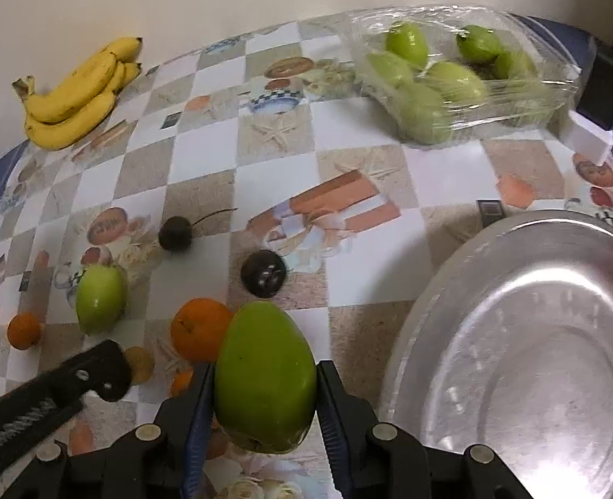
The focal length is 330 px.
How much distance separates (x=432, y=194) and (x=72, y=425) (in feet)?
1.06

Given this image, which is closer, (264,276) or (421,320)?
(421,320)

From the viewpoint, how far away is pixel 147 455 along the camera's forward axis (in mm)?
61

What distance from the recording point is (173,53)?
1.289 ft

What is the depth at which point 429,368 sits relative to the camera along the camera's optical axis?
160 millimetres

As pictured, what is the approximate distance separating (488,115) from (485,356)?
0.17m

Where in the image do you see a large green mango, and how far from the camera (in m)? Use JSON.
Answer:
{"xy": [265, 379], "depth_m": 0.096}

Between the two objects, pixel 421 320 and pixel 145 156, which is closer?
pixel 421 320

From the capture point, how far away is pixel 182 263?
9.15 inches

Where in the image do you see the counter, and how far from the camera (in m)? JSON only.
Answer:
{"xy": [285, 140], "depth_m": 0.264}

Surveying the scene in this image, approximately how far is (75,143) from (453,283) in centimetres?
47.9

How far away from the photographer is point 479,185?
21.2 centimetres

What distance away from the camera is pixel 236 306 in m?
0.21

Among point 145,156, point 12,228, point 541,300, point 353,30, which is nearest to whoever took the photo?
point 541,300

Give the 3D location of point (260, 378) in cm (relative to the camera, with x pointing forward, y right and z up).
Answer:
(9.7, -1.4, -4.0)

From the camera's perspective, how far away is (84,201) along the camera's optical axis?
0.972 feet

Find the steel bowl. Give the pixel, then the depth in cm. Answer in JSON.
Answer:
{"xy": [535, 373], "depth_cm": 15.2}

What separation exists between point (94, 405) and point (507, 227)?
0.991ft

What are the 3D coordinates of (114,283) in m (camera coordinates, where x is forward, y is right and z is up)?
(0.212, -0.139, -0.022)

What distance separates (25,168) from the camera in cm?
39.1
